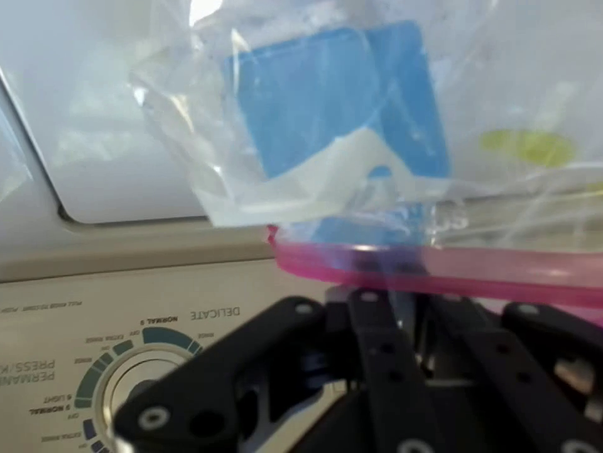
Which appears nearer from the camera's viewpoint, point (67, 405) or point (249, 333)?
point (249, 333)

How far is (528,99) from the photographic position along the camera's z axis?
27.5 cm

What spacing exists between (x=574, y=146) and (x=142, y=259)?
1.010 feet

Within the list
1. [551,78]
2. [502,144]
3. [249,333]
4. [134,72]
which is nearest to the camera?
[249,333]

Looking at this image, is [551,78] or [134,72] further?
[551,78]

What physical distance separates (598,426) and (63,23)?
23.7 centimetres

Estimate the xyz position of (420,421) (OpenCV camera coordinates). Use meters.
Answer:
(0.019, 0.031, 0.074)

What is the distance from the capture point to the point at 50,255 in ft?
1.035

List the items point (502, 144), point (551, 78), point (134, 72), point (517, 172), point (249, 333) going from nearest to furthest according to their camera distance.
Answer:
point (249, 333)
point (134, 72)
point (551, 78)
point (502, 144)
point (517, 172)

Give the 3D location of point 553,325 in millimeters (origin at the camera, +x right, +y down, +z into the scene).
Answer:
(61, 24, 113)

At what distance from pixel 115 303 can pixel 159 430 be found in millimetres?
244

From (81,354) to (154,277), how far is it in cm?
6.6

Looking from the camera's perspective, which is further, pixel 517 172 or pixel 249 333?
pixel 517 172

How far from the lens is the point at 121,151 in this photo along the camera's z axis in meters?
0.263

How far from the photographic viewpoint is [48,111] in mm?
237

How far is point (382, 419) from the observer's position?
2.93 inches

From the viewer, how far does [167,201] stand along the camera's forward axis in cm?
29.7

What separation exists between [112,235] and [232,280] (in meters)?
0.086

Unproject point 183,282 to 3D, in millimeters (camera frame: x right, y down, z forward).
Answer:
(-82, 39, 318)

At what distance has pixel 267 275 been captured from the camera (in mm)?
330

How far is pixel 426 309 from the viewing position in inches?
5.06

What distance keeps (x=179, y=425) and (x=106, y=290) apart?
25.2 centimetres

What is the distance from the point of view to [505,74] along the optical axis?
259 mm
